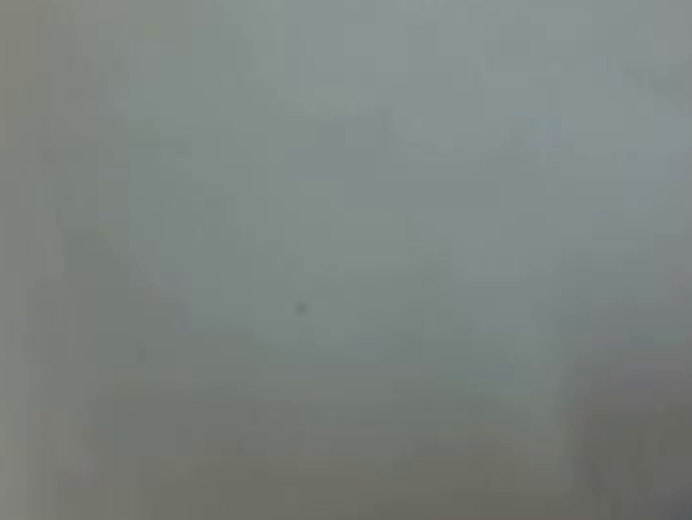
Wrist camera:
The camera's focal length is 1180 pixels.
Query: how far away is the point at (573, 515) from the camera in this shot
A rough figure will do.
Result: 6 in
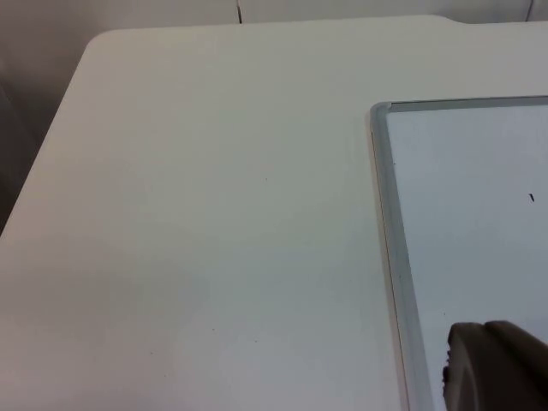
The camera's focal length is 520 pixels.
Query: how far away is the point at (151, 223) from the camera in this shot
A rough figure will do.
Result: 20 in
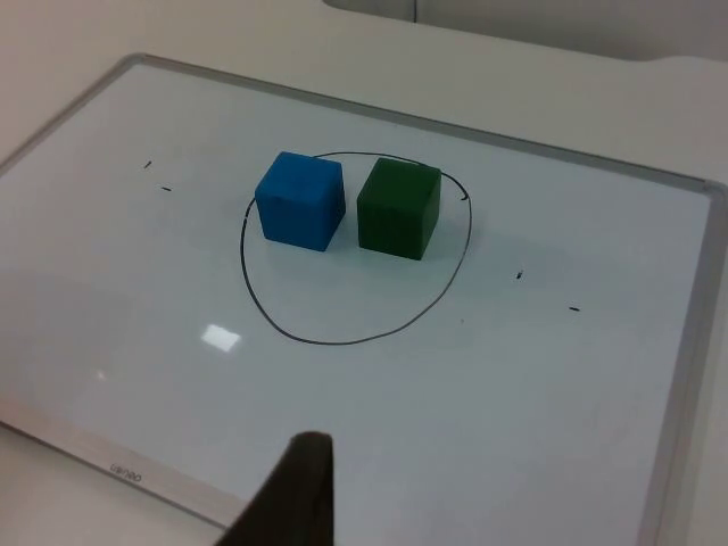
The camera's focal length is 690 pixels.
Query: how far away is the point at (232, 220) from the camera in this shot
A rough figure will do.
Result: 22 in
